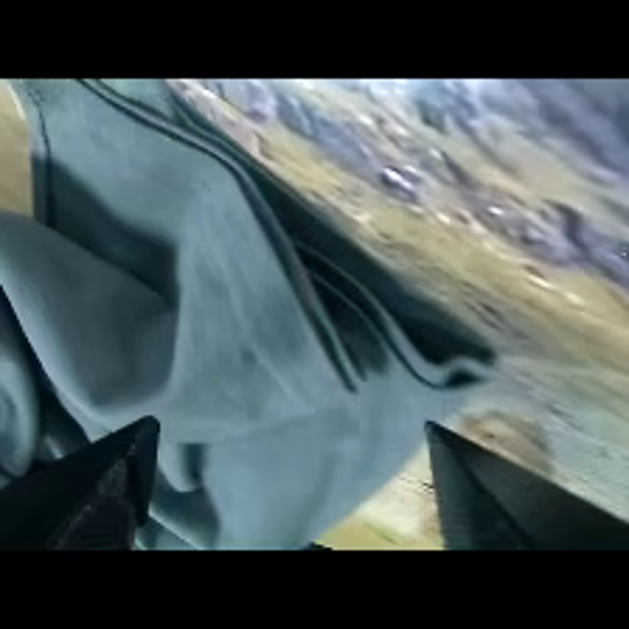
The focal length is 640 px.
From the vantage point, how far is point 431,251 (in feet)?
0.647

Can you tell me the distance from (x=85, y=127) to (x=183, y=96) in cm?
4.4

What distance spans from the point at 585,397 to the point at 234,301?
0.387ft

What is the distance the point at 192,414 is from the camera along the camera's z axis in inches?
9.69

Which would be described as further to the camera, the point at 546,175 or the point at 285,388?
the point at 285,388

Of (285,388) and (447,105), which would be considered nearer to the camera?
(447,105)

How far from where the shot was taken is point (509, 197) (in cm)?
17.8

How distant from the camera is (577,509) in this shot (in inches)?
5.31

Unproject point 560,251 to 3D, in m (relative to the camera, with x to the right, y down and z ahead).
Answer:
(0.080, -0.028, 0.180)

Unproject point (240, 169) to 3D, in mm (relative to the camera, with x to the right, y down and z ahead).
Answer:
(-10, -58, 207)

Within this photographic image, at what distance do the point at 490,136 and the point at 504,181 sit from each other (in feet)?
0.043

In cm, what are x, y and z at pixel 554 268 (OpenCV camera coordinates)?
(8.0, -2.3, 18.4)

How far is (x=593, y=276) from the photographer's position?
18.0 centimetres

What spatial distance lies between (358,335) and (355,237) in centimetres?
3.7

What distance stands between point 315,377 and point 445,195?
7.7cm

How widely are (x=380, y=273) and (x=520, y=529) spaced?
9.9cm

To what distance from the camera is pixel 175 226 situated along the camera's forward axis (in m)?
0.227

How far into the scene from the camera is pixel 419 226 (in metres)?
0.194

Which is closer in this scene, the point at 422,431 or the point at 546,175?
the point at 546,175

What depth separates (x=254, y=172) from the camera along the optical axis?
0.207 metres

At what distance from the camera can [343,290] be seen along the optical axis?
219 millimetres
